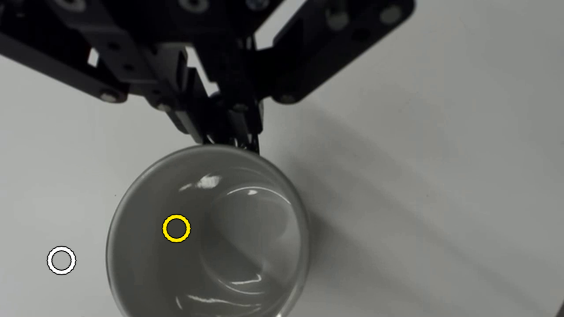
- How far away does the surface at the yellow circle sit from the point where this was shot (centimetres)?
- 19.0 cm.
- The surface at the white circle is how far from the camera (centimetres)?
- 27.1 cm.
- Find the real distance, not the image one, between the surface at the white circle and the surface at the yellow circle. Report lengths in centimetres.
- 15.3 cm.
